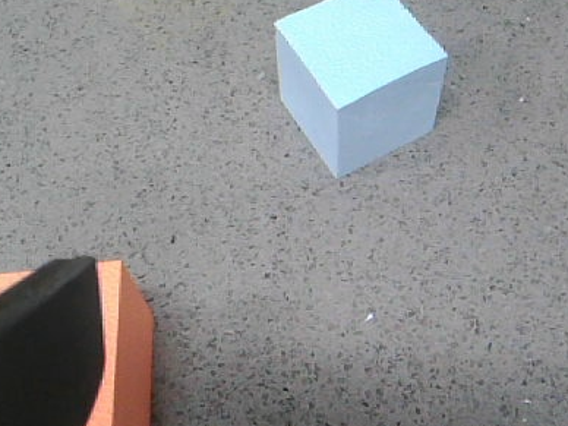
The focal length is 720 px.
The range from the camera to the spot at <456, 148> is 36 centimeters.
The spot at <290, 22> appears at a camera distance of 33 centimeters.
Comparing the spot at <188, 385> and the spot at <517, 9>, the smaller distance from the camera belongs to the spot at <188, 385>.
